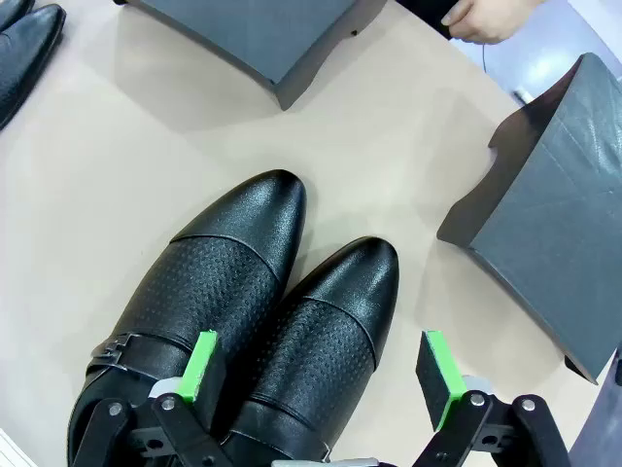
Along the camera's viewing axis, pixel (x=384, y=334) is 23.4 centimeters out.
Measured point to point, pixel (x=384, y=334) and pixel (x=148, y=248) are 18.5 centimeters apart.
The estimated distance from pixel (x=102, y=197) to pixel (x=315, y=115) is 18.9 centimeters.
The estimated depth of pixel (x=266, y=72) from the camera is 22.0 centimeters.
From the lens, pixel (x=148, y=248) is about 24.9 centimeters away.
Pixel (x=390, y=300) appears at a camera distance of 23.6 centimeters.
